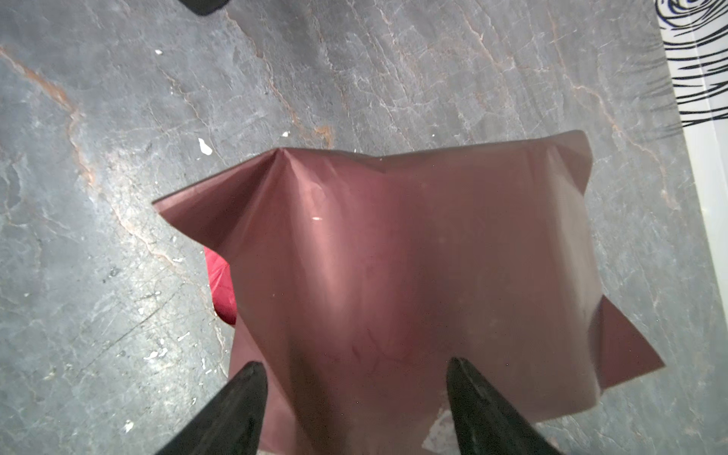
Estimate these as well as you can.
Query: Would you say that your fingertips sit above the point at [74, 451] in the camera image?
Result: Yes.
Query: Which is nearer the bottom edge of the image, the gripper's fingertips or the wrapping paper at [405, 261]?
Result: The gripper's fingertips are nearer the bottom of the image than the wrapping paper at [405, 261].
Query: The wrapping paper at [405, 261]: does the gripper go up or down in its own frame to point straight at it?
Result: Move up.
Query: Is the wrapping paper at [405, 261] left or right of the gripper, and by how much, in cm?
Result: 2.1 cm to the right.
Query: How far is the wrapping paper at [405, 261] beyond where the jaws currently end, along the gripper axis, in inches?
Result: 1.2 in along the approach axis.
